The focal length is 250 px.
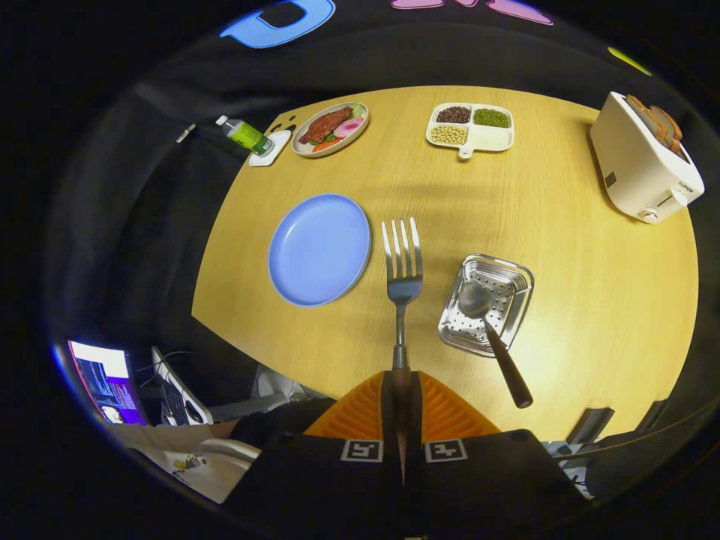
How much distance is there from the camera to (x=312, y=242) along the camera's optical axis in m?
0.42

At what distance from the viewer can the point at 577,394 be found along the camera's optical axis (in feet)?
0.60

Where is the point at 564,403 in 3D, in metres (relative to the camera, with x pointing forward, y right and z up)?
(0.190, 0.259, -0.205)

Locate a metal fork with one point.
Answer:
[403, 262]

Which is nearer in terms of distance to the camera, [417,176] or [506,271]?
[506,271]

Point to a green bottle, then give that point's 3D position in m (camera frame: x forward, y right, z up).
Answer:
(245, 134), at (0.503, -0.323, 0.405)

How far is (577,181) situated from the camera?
0.25 meters

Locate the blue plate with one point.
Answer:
[320, 250]

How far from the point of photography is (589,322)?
0.20m

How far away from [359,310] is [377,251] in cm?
10.5

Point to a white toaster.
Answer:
(644, 160)

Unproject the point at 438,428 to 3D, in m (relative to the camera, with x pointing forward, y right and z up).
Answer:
(0.070, 0.026, -0.068)

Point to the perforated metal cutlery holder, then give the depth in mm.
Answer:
[487,304], 267 mm

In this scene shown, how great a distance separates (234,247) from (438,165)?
494 mm

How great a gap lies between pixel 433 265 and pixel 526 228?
146 mm

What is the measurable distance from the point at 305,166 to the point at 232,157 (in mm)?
656

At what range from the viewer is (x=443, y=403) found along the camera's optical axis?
9.0 cm

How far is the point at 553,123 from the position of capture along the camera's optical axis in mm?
278

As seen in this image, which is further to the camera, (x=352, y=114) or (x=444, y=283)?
(x=352, y=114)

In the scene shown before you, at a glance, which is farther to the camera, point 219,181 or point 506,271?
point 219,181

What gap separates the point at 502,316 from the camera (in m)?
0.26

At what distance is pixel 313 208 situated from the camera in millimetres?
434

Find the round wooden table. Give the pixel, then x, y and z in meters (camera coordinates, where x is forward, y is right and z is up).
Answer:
(593, 301), at (0.207, 0.296, -0.043)
